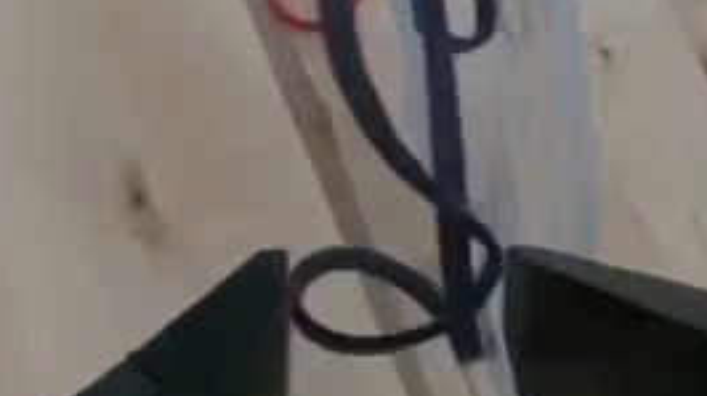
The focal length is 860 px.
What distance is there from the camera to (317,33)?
26.5 cm

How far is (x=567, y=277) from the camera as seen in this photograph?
9.1 centimetres

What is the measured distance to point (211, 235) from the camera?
24.4 centimetres

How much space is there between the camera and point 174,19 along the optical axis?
0.26 meters

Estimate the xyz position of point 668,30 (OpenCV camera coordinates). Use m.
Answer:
(0.102, -0.055, 0.282)

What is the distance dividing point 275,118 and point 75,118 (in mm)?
58

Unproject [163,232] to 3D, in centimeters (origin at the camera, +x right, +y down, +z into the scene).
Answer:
(-5.4, 0.9, 24.2)

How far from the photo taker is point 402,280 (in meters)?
0.25

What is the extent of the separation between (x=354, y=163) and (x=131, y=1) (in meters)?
0.09

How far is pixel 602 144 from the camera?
0.27 metres

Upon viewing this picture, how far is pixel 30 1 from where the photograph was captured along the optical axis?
0.835 ft

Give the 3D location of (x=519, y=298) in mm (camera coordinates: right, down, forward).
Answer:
(19, 12, 103)

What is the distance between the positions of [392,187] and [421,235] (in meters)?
0.02

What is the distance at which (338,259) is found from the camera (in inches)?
9.70

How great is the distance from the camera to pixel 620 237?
0.853 feet

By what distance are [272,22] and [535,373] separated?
18.5cm
